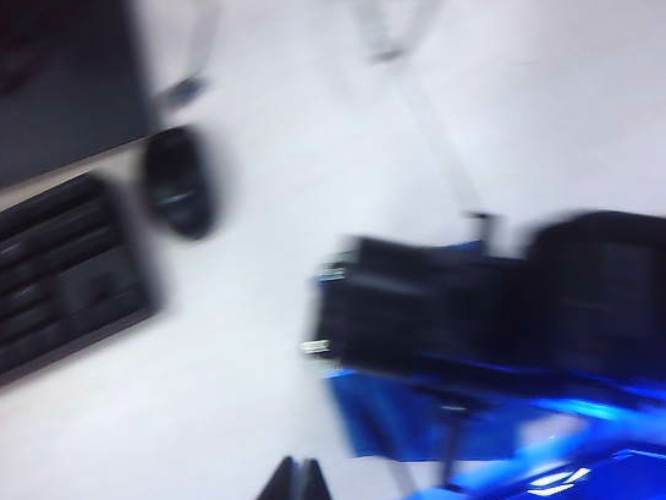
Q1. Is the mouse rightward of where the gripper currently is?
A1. no

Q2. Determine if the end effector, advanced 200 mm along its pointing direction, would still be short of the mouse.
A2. yes

